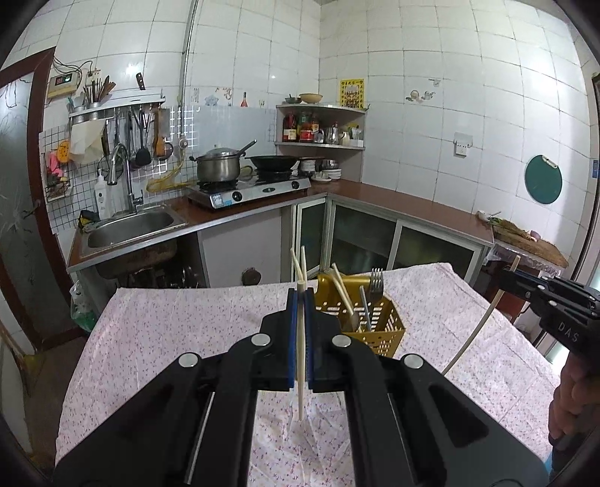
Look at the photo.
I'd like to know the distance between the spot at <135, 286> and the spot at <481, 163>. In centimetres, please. 239 cm
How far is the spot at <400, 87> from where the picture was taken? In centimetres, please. 142 cm
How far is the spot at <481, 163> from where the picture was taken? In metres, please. 1.20 m
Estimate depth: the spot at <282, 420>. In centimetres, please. 27 cm
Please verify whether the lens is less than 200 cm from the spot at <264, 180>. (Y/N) Y
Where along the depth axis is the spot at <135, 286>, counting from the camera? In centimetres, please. 108 cm
